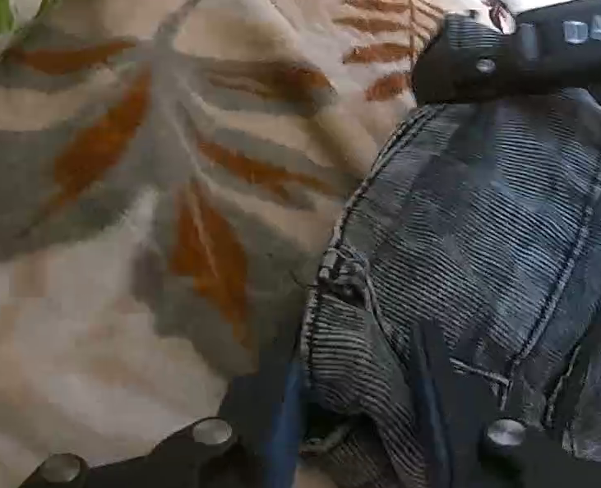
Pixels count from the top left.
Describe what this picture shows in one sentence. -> A robot gripper is close to a piece of grey-blue denim clothing lying on a cream fabric printed with grey and orange leaves.
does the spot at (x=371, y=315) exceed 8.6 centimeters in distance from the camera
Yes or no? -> yes
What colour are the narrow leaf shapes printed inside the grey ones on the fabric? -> They are a rusty orange.
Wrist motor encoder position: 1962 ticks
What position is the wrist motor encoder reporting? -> The wrist motor encoder reports 1962 ticks.
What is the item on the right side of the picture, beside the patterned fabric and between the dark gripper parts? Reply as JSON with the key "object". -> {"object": "denim garment"}
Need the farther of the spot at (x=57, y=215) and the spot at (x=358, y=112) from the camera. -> spot at (x=358, y=112)
